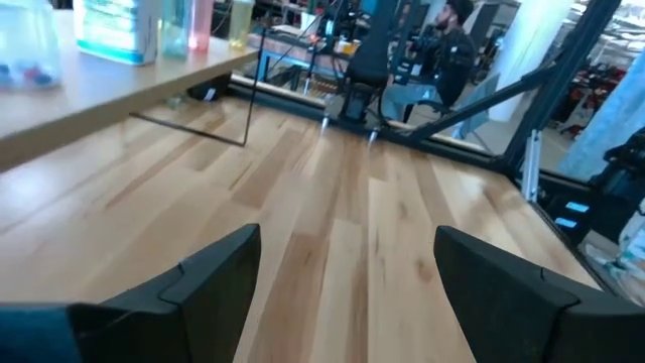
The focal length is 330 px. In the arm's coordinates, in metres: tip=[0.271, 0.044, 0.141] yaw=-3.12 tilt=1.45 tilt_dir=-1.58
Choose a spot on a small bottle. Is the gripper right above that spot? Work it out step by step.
Small bottle: at (200, 30)
Spot straight below the gripper: below the image
Error right in the image ≈ -0.154 m
Error up in the image ≈ 0.291 m
Image right, in the arm's axes = (cos(yaw), sin(yaw)) = (cos(-3.12), sin(-3.12)) = (-1.000, -0.022)
Image up, in the arm's axes = (-sin(yaw), cos(yaw)) = (0.022, -1.000)
Move = error right × image right + error up × image up = -0.154 × (-1.000, -0.022) + 0.291 × (0.022, -1.000) = (0.160, -0.288) m
Target = tip + move = (0.271, 0.044) + (0.160, -0.288) = (0.431, -0.244) m
Length of the move = √(0.160² + (-0.288)²) = 0.329 m
Lined up (within 0.02 m)? 0.329 ≥ 0.02, so no
